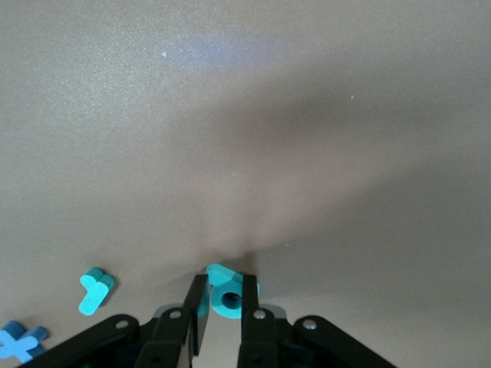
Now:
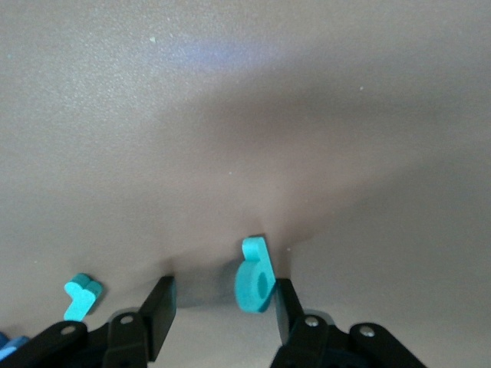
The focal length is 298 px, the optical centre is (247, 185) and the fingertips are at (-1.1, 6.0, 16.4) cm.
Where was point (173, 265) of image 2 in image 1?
[180, 260]
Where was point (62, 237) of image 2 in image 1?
[78, 233]
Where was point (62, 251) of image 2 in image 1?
[78, 247]
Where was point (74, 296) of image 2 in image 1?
[89, 288]
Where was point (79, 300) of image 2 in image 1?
[93, 292]
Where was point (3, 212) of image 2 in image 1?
[24, 210]
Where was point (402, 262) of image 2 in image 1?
[391, 257]
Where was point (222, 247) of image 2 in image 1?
[226, 242]
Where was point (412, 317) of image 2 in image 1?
[401, 308]
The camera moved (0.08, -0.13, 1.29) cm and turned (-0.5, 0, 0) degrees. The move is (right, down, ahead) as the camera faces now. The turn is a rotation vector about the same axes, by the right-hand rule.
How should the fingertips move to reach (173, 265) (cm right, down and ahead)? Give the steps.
In image 1: (180, 260)
Lens distortion: small
With the camera's turn undone = (180, 260) rotated by (0.5, 0, 0) degrees = (180, 257)
Parallax in y = 257 − 265 = -8 px, too small to triangulate
Depth by eye ≈ 15.0 cm
Right of the camera = (x − centre x) × depth / focal length = (173 − 247) × 15.0 / 298 = -3.7 cm
Down from the camera = (y − centre y) × depth / focal length = (265 − 185) × 15.0 / 298 = 4.0 cm
From the fingertips = (right, down, depth) − fingertips = (-3.7, 4.0, 15.0) − (-1.1, 6.0, 16.4) = (-2.6, -2.0, -1.4) cm
Between the fingers? no
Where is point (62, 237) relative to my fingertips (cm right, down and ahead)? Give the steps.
In image 1: (78, 233)
Lens distortion: small
With the camera's turn undone = (78, 233) rotated by (0.5, 0, 0) degrees = (78, 230)
Parallax in x = 78 − 62 = 16 px
Pixels from centre = 78 − 247 = -169 px
Depth = (focal length × move right − pixels from centre × move ahead) / parallax = (298 × 0.08 − (-169) × 1.29) / 16 = (23.84 − (-218.01)) / 16 = 241.85 / 16 = 15.1 cm
Right of the camera = (x − centre x) × depth / focal length = (62 − 247) × 15.1 / 298 = -9.4 cm
Down from the camera = (y − centre y) × depth / focal length = (237 − 185) × 15.1 / 298 = 2.6 cm
From the fingertips = (right, down, depth) − fingertips = (-9.4, 2.6, 15.1) − (-1.1, 6.0, 16.4) = (-8.3, -3.4, -1.3) cm
Between the fingers? no
